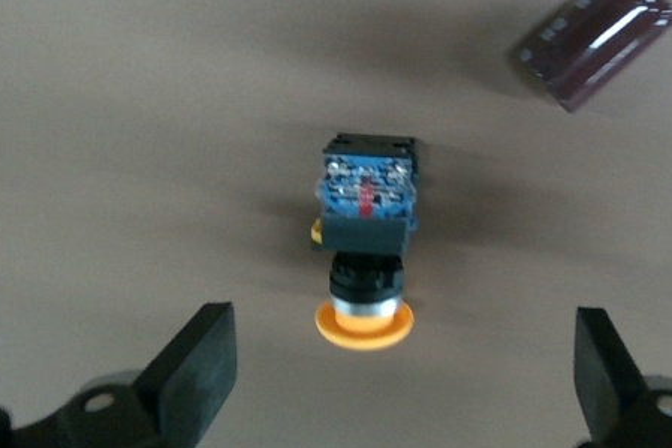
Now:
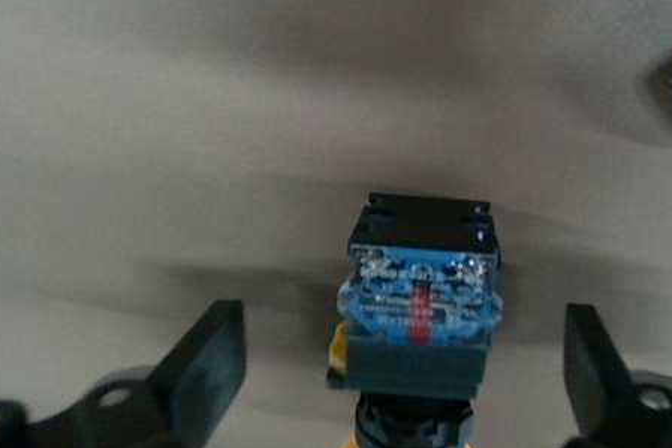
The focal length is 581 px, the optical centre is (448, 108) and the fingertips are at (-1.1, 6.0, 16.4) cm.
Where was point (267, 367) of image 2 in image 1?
[269, 257]
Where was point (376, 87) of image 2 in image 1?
[340, 63]
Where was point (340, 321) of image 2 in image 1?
[320, 221]
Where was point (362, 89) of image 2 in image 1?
[332, 64]
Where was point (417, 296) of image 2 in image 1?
[363, 186]
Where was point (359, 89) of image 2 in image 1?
[330, 64]
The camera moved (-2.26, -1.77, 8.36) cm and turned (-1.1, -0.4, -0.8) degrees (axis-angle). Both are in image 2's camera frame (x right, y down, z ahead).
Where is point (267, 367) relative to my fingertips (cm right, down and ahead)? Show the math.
Same point in image 1: (269, 257)
Lens distortion: small
Without the rotation = (269, 257) rotated by (1.1, 0.4, 0.8) degrees = (272, 242)
Shift in y = 242 - 367 = -125 px
Pixels from centre = 242 - 108 = 134 px
Depth = (focal length · move down - pixels from centre · move ahead) / shift = (581 · (-1.77) - 134 · 8.36) / (-125) = (-1028.37 - 1120.24) / (-125) = -2148.61 / (-125) = 17.2 cm
Right of the camera = (x - centre x) · depth / focal length = (267 - 448) · 17.2 / 581 = -5.4 cm
Down from the camera = (y - centre y) · depth / focal length = (367 - 108) · 17.2 / 581 = 7.7 cm
Offset = (right, down, depth) - fingertips = (-5.4, 7.7, 17.2) - (-1.1, 6.0, 16.4) = (-4.3, 1.7, 0.8) cm
Between the fingers? maybe
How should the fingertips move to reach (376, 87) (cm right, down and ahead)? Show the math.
Same point in image 1: (340, 63)
Lens distortion: small
Without the rotation = (340, 63) rotated by (1.1, 0.4, 0.8) degrees = (345, 50)
Shift in y = 50 - 87 = -37 px
Pixels from centre = 50 - 108 = -58 px
Depth = (focal length · move down - pixels from centre · move ahead) / shift = (581 · (-1.77) - (-58) · 8.36) / (-37) = (-1028.37 - (-484.88)) / (-37) = -543.49 / (-37) = 14.7 cm
Right of the camera = (x - centre x) · depth / focal length = (376 - 448) · 14.7 / 581 = -1.8 cm
Down from the camera = (y - centre y) · depth / focal length = (87 - 108) · 14.7 / 581 = -0.5 cm
Offset = (right, down, depth) - fingertips = (-1.8, -0.5, 14.7) - (-1.1, 6.0, 16.4) = (-0.7, -6.5, -1.7) cm
Between the fingers? no
